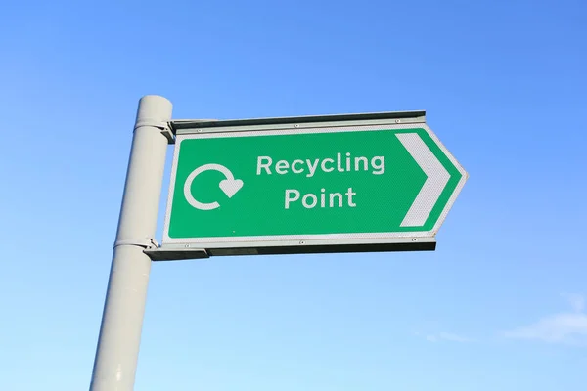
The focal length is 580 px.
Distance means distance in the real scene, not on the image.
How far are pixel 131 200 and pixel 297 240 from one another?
0.88 metres

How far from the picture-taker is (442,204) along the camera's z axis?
9.02 feet

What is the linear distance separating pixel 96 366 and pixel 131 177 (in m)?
0.96

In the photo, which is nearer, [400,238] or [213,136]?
[400,238]

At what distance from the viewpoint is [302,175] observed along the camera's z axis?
116 inches

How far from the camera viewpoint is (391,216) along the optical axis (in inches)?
109

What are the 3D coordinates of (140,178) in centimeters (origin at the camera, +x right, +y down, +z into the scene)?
(-79, -9, 300)

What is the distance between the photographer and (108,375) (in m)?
2.54

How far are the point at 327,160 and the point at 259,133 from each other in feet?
1.40

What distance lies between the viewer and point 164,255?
2871 mm

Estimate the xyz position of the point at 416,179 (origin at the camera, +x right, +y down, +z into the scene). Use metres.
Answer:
(0.60, -0.08, 2.85)

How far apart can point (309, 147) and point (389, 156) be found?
0.42 m

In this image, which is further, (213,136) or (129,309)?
(213,136)

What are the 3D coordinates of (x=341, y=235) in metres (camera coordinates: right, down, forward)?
(0.23, 0.19, 2.77)

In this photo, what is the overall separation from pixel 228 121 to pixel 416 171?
1.06 metres

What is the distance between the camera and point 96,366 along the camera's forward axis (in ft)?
8.48

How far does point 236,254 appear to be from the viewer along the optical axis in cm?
290

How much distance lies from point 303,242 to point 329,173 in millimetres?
392

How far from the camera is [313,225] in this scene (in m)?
2.82

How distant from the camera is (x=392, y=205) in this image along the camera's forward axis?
9.20 feet
